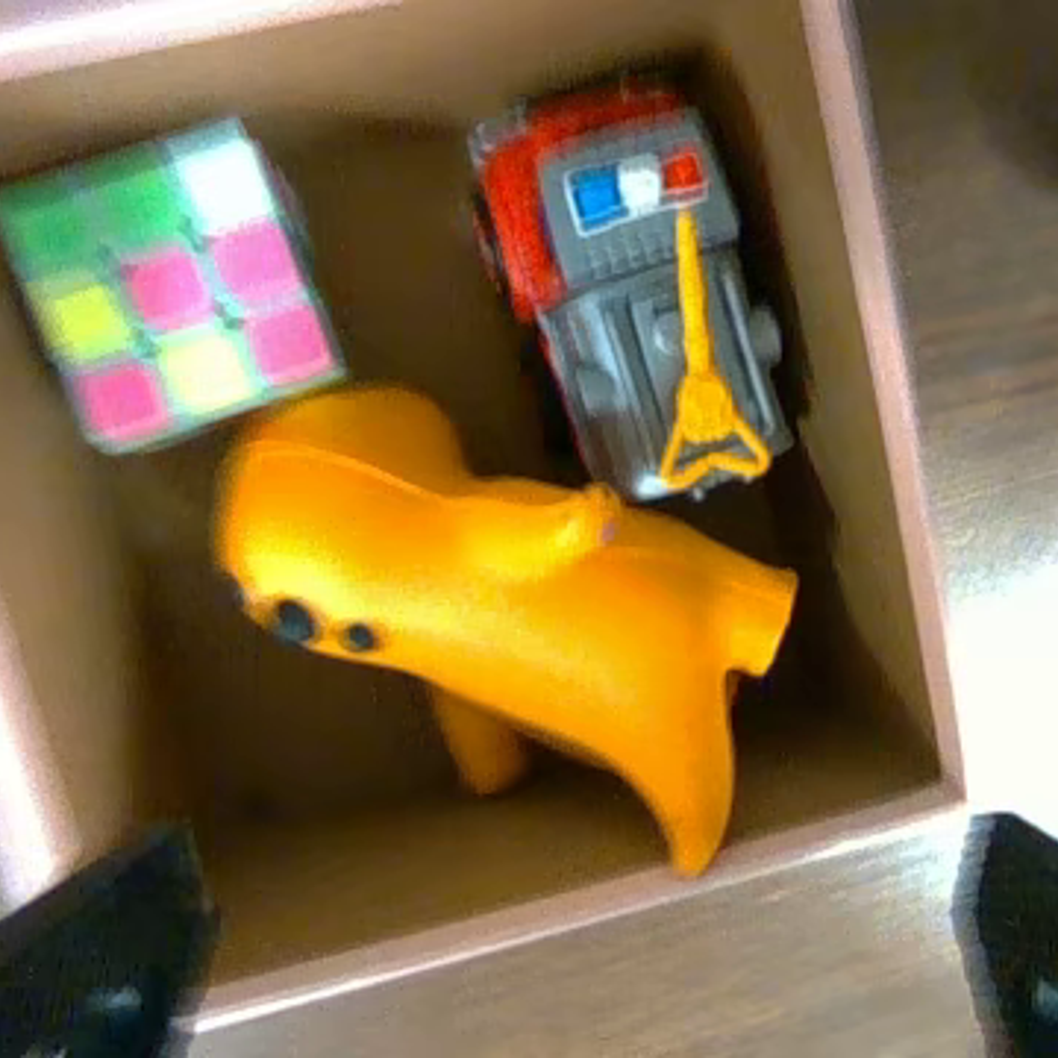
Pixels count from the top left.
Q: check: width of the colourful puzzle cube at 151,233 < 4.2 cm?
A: No
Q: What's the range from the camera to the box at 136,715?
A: 24 cm, roughly.
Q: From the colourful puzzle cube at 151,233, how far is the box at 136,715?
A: Approximately 12 cm.
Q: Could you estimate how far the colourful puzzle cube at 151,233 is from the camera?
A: I'd say 21 cm.
